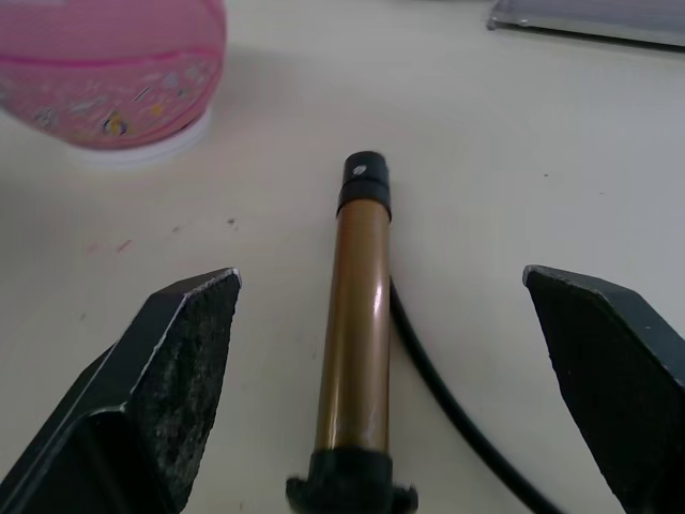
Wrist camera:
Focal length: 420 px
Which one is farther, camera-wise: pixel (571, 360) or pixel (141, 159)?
Pixel (141, 159)
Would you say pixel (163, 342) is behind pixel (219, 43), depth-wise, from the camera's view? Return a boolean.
False
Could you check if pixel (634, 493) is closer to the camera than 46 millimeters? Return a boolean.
False
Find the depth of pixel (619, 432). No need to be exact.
About 69 millimeters
